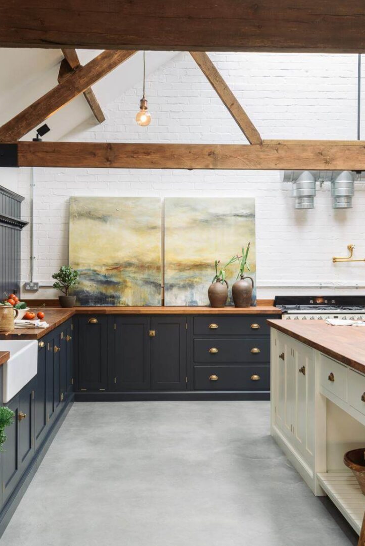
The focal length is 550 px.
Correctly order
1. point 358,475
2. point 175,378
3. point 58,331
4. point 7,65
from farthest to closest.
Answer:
point 175,378, point 58,331, point 7,65, point 358,475

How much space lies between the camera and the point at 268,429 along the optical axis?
16.7ft

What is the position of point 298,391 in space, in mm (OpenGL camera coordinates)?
(829, -847, -3997)

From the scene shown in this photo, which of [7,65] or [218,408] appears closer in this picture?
[7,65]

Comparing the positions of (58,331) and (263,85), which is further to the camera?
(263,85)

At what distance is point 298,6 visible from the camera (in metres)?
2.96

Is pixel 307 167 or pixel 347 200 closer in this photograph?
pixel 307 167

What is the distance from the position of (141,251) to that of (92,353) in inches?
54.4

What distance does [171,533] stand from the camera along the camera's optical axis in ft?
9.92

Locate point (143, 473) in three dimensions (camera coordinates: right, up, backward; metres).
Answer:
(-0.27, -1.41, -3.92)

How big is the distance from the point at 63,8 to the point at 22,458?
2.67 m

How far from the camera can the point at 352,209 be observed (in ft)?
23.4

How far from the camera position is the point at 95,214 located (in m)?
6.80

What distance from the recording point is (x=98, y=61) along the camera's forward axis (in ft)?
16.5

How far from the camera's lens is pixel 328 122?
7187 millimetres

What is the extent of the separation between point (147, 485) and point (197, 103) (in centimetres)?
494

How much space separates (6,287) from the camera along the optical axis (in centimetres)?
620

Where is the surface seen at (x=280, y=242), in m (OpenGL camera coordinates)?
(1.25, 0.39, -7.09)

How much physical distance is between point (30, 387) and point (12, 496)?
0.75m

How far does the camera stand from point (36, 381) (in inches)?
158

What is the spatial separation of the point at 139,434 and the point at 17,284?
2.74m

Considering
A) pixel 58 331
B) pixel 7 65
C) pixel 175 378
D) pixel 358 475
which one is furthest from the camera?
pixel 175 378

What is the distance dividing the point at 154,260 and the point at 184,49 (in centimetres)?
395
